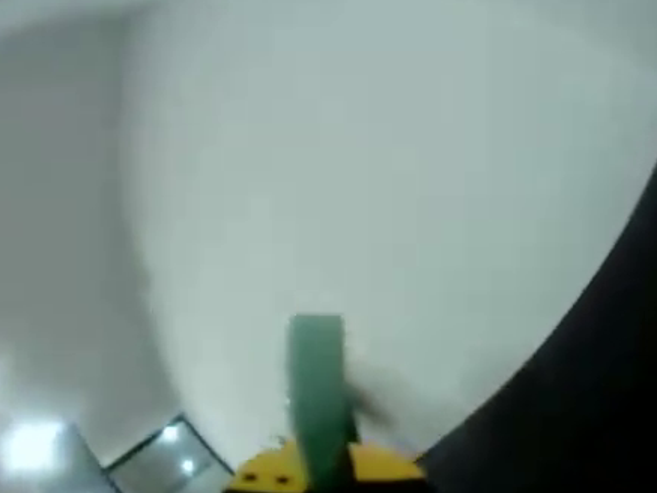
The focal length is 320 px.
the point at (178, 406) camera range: 2.299 metres
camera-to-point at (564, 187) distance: 0.298 metres
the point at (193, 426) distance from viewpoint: 2.271 metres
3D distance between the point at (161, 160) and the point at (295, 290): 0.619 metres
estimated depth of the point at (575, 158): 0.278 metres
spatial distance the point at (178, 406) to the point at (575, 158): 2.998 metres
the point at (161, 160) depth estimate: 0.868 metres
